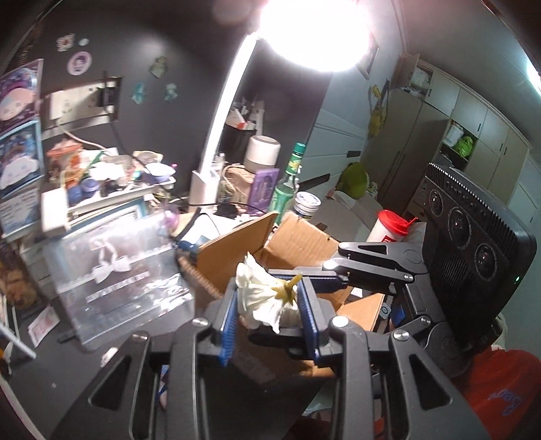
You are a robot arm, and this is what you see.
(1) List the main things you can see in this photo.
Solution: Gripper, white crumpled item, cardboard box, clear plastic container, green bottle, lamp, cupboards
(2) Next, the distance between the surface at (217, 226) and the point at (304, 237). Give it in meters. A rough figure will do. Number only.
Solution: 0.17
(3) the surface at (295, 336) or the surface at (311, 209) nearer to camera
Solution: surface at (295, 336)
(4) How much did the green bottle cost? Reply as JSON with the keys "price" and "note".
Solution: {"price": null, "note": "The price can't be told from the photo."}
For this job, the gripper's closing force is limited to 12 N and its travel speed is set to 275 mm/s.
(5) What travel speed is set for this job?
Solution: 275 mm/s
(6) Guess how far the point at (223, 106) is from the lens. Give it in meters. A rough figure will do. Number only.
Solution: 0.33
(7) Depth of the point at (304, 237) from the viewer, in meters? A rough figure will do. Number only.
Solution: 0.31
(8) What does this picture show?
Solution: A black robotic gripper holds a crumpled white item in front of an open cardboard box on a cluttered dark worktop, with a bright lamp overhead.
